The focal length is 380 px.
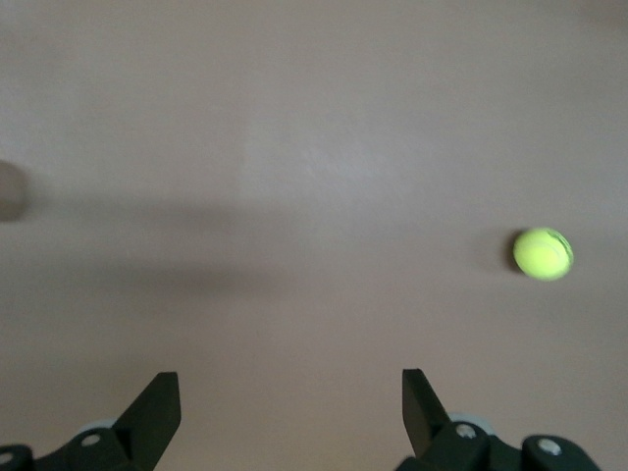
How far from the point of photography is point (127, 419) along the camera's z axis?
0.377 feet

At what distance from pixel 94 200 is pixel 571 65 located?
0.649 metres

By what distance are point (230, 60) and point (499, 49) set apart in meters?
0.348

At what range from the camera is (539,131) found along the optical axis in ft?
1.689

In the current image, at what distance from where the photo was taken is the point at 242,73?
46.8 centimetres

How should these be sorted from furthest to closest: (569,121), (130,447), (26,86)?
(569,121), (26,86), (130,447)

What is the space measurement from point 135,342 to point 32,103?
323mm

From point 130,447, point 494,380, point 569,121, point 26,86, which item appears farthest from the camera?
point 494,380

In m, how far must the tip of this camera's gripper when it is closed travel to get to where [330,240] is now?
0.354

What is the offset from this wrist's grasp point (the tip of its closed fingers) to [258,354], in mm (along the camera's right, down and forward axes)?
(-70, 104, 364)

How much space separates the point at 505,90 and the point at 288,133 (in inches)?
11.60

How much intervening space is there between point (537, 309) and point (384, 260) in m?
0.247

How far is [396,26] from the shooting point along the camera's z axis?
476 millimetres

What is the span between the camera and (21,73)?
1.457 ft

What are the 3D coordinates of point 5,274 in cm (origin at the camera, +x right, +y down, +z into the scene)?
(-39.6, 4.7, 47.8)

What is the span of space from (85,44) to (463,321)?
1.999 feet

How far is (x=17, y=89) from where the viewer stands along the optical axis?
447mm

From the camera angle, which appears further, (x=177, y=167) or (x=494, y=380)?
(x=494, y=380)

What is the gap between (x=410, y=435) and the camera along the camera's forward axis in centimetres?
13.4

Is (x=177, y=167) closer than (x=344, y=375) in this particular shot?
Yes

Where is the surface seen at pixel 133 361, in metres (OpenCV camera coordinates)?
(-0.248, 0.169, 0.512)

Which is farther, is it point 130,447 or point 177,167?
point 177,167

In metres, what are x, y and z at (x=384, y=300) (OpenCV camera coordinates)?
(0.095, 0.089, 0.533)

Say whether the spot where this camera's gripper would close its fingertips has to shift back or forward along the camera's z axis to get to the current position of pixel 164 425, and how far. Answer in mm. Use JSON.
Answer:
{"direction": "back", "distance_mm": 29}

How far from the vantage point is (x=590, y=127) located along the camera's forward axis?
1.707 feet

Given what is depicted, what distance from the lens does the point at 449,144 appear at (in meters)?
0.506

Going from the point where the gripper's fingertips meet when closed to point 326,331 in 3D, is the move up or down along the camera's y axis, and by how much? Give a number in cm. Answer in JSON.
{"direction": "down", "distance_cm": 7.2}
